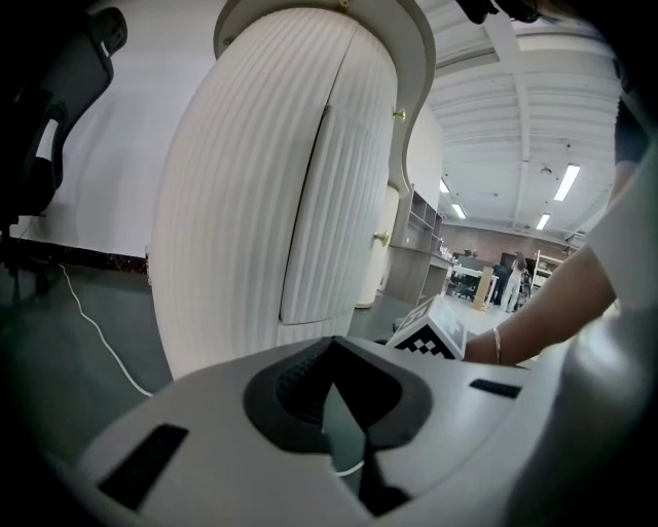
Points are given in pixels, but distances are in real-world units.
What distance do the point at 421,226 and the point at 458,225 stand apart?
5.218m

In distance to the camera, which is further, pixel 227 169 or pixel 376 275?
pixel 376 275

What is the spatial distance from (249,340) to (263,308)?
0.039m

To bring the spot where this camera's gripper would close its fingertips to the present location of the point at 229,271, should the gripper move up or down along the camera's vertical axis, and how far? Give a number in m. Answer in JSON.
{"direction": "up", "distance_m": 0.048}

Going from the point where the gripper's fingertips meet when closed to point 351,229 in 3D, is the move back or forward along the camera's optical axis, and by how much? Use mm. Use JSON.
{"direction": "forward", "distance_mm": 48}

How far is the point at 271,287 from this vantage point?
0.131 m

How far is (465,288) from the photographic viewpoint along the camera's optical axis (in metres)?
3.490

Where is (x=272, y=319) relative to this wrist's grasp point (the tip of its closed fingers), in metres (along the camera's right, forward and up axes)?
(-0.062, 0.028, 0.001)

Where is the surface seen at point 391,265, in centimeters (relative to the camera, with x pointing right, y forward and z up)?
(56.5, 136.5, -0.7)

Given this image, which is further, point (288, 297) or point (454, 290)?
point (454, 290)

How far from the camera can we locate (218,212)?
0.104 meters

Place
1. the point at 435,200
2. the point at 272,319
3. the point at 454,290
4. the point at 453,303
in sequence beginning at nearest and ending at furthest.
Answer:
the point at 272,319 < the point at 435,200 < the point at 453,303 < the point at 454,290

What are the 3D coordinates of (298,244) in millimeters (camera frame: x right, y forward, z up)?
(-27, 131, 17)

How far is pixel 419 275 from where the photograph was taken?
113.8 centimetres

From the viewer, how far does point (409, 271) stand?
3.983ft

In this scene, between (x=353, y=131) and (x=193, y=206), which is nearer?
(x=193, y=206)

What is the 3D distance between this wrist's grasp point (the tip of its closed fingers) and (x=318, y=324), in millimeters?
59

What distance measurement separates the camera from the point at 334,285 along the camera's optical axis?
0.539 ft

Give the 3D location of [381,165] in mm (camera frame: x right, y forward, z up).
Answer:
(67, 174, 127)

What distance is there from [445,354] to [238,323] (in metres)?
0.212

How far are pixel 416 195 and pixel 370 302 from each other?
3.805ft

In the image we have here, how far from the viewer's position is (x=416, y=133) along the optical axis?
1.303m

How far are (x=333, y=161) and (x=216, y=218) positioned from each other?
11.1cm

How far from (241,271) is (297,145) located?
4.55 inches

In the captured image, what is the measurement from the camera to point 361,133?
0.131 metres

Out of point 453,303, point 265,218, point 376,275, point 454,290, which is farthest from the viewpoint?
point 454,290

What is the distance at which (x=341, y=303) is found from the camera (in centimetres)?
18.2
